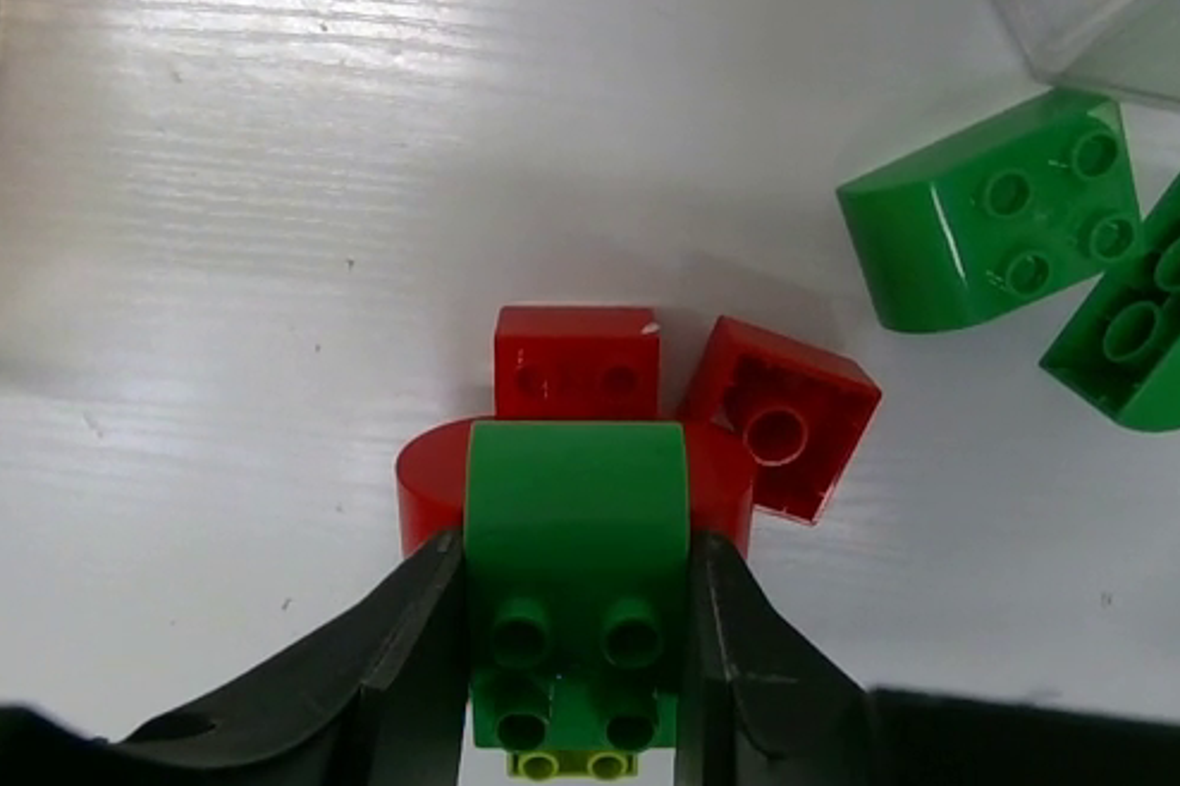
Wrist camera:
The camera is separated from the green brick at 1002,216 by 7 inches.
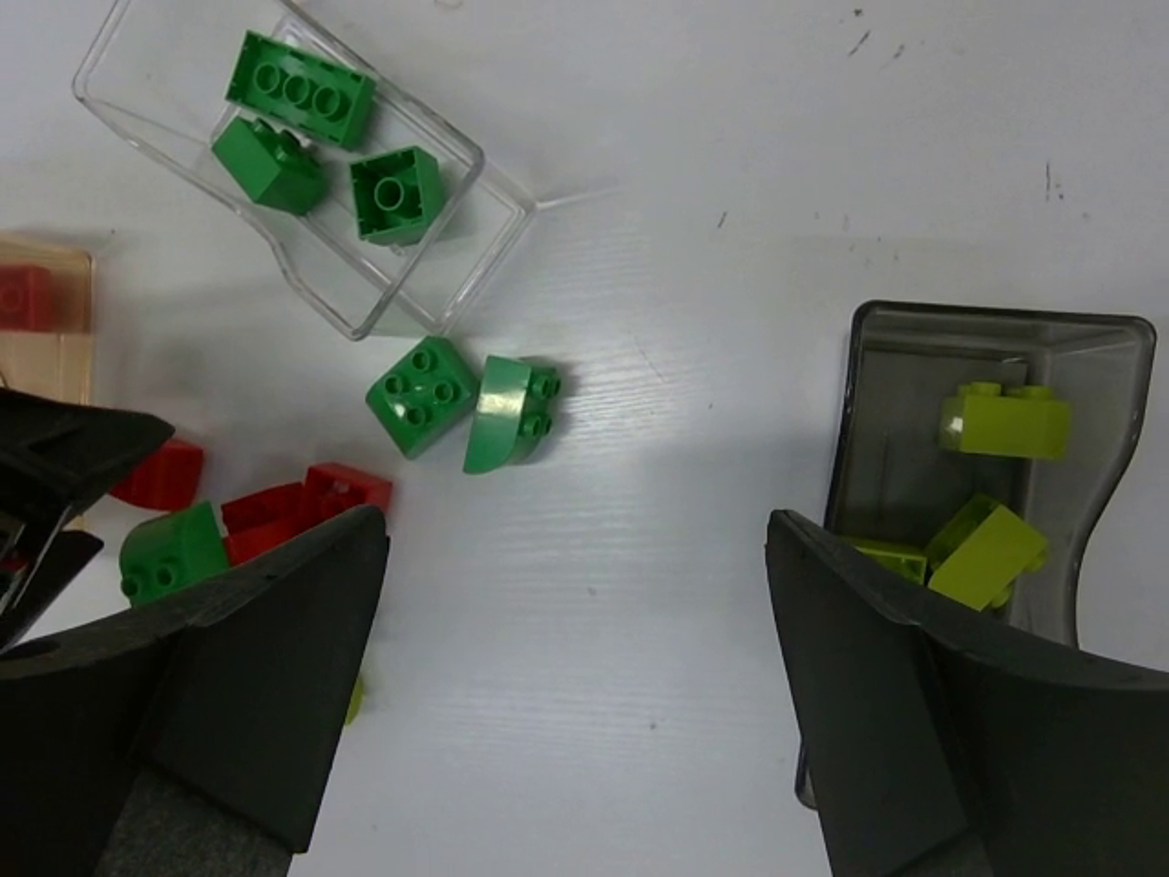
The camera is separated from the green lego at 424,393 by 12 inches.
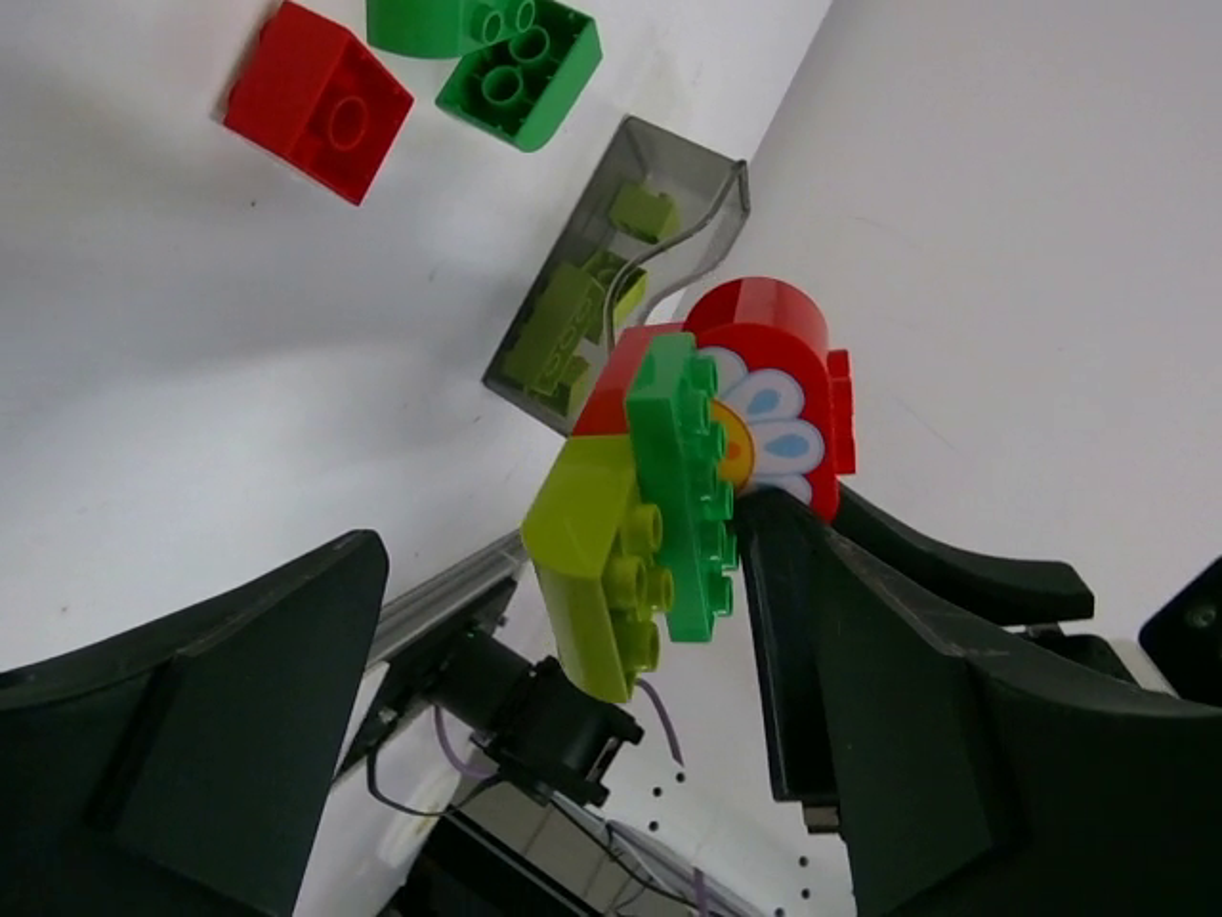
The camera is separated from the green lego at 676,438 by 6 inches.
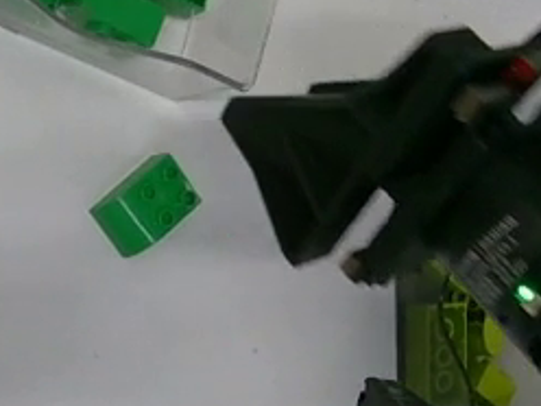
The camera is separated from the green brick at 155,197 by 17 inches.
